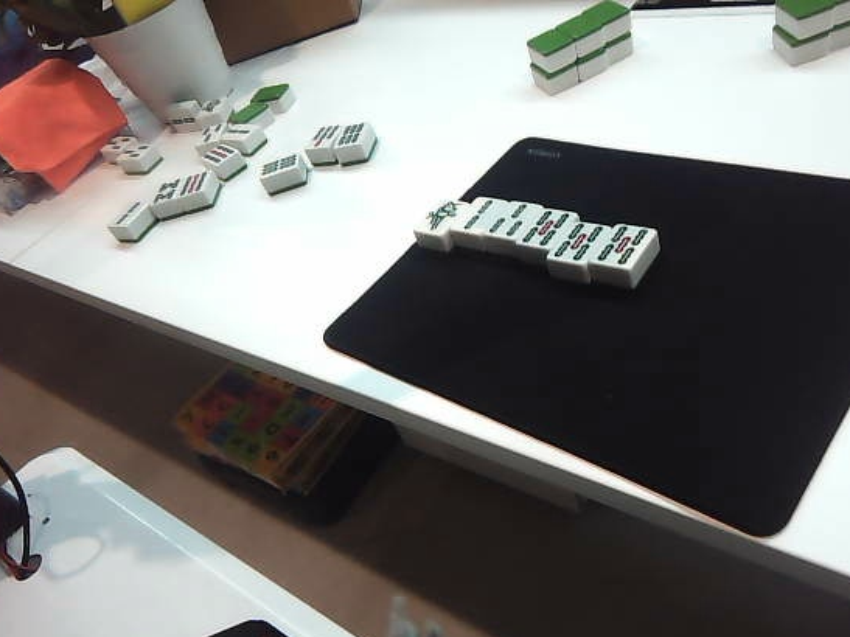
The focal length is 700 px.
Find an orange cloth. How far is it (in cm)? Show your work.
Position in the image: (48, 120)
Edge pixels: (7, 161), (93, 75)
Apparent span = √((93 - 7)² + (161 - 75)²) = 122 px
Actual span ≈ 16.0 cm
Depth = focal length · actual span / apparent span = 700 · 16.0 / 122 = 91.8 cm
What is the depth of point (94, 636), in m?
0.452
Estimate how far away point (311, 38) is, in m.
1.039
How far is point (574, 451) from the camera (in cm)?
41.8
